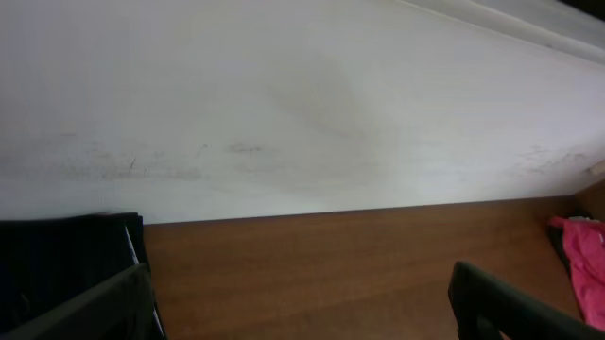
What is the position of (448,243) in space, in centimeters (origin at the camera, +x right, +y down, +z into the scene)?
(29.3, 14.7, 62.0)

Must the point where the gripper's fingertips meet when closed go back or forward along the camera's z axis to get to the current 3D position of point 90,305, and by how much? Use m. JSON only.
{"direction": "back", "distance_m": 0.027}

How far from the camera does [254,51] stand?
0.240 meters

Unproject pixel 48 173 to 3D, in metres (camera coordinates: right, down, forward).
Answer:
(-0.247, 0.002, 0.294)

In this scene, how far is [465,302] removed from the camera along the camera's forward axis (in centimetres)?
8.6

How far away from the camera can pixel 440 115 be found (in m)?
0.383

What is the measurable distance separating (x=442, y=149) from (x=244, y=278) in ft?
1.139

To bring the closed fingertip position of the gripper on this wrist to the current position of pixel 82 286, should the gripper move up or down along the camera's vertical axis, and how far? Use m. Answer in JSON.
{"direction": "down", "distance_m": 0.090}

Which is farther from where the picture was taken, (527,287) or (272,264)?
(527,287)

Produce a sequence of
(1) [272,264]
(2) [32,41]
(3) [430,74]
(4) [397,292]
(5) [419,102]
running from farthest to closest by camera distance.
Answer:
(4) [397,292] > (1) [272,264] > (5) [419,102] > (3) [430,74] > (2) [32,41]

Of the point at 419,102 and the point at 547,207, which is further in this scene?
the point at 547,207

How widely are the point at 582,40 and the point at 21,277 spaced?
0.651 m

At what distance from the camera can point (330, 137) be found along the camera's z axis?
363mm

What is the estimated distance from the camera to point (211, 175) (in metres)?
0.366

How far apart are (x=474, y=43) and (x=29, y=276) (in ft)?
1.664

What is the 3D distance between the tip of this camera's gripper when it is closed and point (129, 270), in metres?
0.049

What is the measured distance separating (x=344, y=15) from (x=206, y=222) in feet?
1.131

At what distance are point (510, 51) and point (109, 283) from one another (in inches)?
15.13

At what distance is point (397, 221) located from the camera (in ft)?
1.976

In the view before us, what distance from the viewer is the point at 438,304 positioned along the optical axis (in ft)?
1.720

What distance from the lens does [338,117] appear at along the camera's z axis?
33.5 cm

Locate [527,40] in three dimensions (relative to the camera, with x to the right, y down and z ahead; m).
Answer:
(0.224, -0.131, 0.305)

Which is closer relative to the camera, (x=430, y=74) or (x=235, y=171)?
(x=430, y=74)

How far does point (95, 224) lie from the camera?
36.5cm

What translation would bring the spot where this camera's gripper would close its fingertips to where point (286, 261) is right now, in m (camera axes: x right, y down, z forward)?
(-0.025, 0.104, 0.374)

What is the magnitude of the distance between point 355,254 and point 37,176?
437 mm

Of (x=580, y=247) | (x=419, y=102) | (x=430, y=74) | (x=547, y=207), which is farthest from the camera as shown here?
(x=547, y=207)
